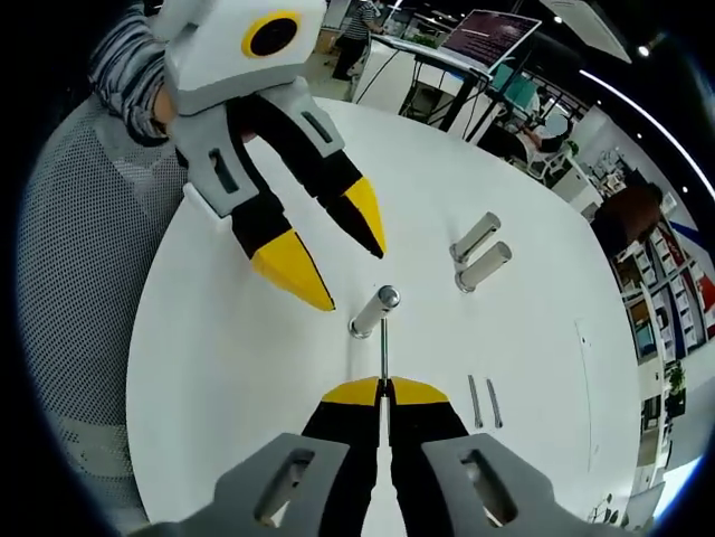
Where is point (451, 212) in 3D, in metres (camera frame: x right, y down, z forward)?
(0.106, -0.082, 0.295)

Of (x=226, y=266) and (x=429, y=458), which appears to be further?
(x=226, y=266)

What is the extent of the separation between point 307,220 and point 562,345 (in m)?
0.372

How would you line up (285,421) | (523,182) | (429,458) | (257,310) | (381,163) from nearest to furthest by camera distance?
(429,458)
(285,421)
(257,310)
(381,163)
(523,182)

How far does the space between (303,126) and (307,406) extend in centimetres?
17.5

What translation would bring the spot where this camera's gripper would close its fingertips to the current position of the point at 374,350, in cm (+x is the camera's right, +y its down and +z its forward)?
(-0.2, -0.3, 4.9)

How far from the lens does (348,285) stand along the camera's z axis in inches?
7.67

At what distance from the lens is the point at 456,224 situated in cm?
28.4

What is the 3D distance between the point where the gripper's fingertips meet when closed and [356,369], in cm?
4.2

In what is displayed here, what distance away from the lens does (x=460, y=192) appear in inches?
12.96

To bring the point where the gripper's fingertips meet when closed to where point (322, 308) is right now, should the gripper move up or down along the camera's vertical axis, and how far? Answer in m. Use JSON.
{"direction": "up", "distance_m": 0.044}

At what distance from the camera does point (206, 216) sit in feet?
0.597

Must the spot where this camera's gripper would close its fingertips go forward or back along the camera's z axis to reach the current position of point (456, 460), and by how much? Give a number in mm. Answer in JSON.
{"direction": "back", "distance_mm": 81}

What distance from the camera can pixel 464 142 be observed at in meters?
0.464

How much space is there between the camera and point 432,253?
9.62 inches

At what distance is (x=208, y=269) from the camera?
0.530 ft

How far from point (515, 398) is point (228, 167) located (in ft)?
0.977

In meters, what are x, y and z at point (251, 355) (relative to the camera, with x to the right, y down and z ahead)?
(-0.084, 0.057, 0.144)

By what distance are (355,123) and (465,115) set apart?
1.753 meters

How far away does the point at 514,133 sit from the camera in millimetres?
1639

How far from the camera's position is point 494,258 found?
7.54 inches

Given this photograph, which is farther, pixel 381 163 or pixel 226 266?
pixel 381 163

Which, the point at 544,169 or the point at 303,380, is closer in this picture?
the point at 303,380

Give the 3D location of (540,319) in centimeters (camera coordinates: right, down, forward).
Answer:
(22.6, 6.1, 25.5)

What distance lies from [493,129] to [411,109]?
873 millimetres

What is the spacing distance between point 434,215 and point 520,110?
167.0 cm

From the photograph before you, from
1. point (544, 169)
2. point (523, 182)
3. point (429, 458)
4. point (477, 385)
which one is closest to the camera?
point (429, 458)
